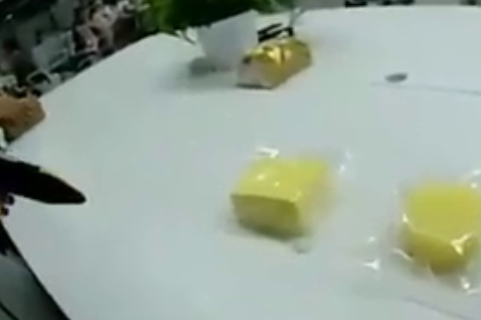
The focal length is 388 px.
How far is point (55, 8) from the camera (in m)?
4.550
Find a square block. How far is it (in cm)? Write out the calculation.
Position in the image: (280, 192)
Opposite edges: (231, 196), (326, 196)
Size in the image = 326 − 231 = 95 px
True size ≈ 9.8 cm
Distance from the camera = focal length × true size / size in the image = 388 × 9.8 / 95 = 40.0 cm
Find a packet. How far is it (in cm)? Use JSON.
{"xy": [276, 59], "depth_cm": 73.1}
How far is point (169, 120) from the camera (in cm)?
76.8
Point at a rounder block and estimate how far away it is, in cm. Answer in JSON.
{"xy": [443, 220], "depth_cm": 28.8}
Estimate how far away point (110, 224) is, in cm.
50.2
